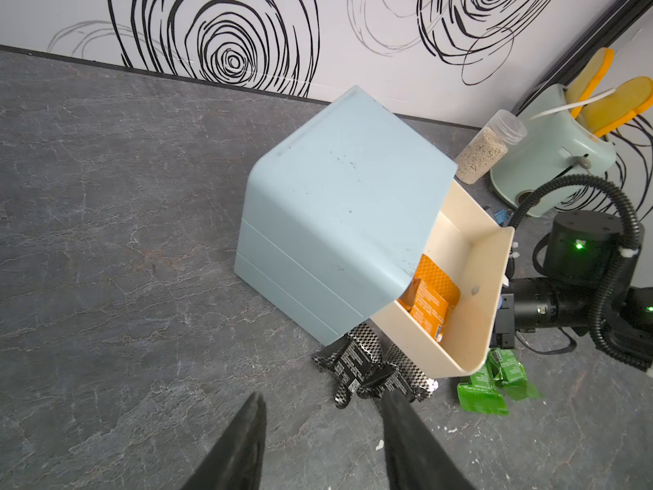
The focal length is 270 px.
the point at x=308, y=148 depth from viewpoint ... 20.9cm.
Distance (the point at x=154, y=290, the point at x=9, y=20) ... 40.2cm.
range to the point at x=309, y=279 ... 23.2cm.
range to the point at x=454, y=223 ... 32.2cm.
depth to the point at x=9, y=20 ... 35.5cm.
